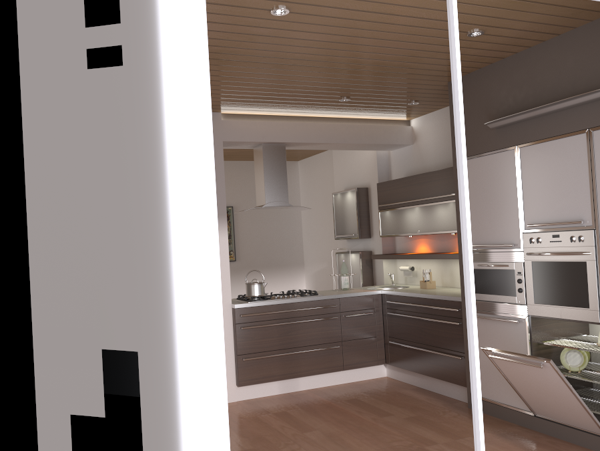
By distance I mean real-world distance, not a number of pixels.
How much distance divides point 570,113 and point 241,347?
332cm

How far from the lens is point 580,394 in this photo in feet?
14.2

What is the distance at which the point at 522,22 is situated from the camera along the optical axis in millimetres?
3674

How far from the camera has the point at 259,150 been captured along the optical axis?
19.3 ft

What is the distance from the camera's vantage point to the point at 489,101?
4557 mm

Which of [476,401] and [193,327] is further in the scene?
[476,401]

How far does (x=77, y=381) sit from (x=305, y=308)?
13.4 feet

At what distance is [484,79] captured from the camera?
4593mm

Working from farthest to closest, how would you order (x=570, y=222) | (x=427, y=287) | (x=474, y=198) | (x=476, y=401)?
(x=427, y=287)
(x=474, y=198)
(x=570, y=222)
(x=476, y=401)

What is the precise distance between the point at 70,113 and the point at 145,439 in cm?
100

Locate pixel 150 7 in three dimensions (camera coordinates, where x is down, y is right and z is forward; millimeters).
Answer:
(-681, -468, 1849)

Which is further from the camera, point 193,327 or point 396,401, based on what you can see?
point 396,401

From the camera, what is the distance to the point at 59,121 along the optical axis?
172 cm

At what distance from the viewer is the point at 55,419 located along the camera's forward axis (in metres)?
1.67

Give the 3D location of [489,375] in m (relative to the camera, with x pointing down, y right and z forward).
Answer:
(1.18, 1.49, 4.67)

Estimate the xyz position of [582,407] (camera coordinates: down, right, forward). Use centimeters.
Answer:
(113, 175, 369)

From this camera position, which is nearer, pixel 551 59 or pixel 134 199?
pixel 134 199

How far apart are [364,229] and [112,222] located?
212 inches

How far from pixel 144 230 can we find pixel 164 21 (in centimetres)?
66

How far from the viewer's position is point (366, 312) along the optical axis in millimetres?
6011

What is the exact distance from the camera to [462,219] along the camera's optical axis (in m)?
2.41

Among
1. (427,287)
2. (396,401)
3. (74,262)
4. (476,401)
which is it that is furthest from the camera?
(427,287)

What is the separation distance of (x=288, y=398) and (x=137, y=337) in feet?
12.9
